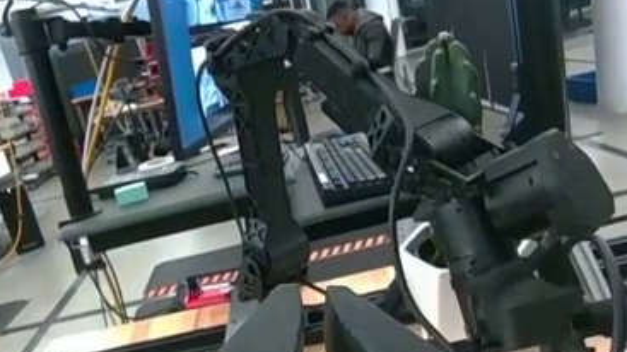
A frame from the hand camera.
Measured in 3D, the distance from the surface at (364, 222) to the surface at (7, 335) is 2599 mm.
The distance between the lens and the surface at (38, 269) is 3718 mm.
The distance from the camera to the surface at (397, 163) is 476 mm.
